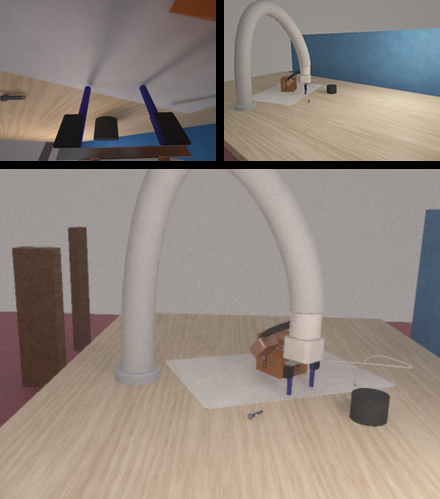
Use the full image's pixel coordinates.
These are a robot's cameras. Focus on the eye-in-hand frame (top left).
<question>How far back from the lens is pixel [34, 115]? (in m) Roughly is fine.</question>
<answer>0.18 metres.</answer>
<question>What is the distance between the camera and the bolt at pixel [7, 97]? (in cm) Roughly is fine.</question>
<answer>11 centimetres.</answer>
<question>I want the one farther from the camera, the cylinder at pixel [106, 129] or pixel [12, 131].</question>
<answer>Pixel [12, 131].</answer>
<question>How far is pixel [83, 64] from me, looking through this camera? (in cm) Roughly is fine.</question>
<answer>7 centimetres.</answer>
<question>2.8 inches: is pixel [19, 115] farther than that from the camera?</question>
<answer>Yes.</answer>
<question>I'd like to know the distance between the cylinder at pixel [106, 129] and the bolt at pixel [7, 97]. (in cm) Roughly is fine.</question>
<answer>17 centimetres.</answer>
